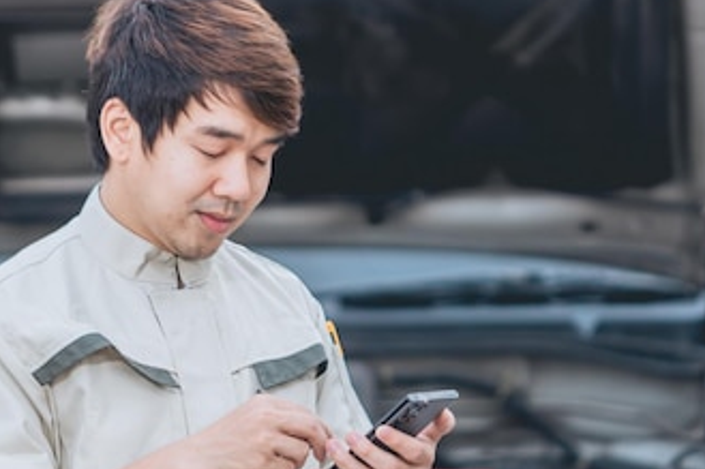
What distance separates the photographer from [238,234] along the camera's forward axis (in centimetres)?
784

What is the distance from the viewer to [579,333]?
7.42 meters

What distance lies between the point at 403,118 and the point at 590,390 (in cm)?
77

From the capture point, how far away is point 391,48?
781 centimetres

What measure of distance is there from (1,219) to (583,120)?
1.22 meters

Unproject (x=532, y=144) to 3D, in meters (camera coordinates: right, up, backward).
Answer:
(0.37, 0.19, -7.86)

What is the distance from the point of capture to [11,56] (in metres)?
7.76

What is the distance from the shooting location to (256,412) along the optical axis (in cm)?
383

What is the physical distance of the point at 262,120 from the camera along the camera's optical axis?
13.1 feet

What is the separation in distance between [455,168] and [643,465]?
1.12 metres

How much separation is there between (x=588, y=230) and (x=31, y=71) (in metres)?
1.19

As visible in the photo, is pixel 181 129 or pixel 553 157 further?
pixel 553 157

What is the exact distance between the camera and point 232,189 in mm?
3985

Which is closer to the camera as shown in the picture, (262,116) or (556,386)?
(262,116)

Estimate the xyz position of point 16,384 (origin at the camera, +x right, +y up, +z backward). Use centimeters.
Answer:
(-35, -16, -397)

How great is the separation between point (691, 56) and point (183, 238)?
10.5 feet

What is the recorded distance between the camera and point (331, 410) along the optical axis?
4.32m

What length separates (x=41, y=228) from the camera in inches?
309

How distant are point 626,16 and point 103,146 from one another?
3442mm

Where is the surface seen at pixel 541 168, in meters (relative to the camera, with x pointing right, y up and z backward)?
(0.39, 0.14, -7.87)
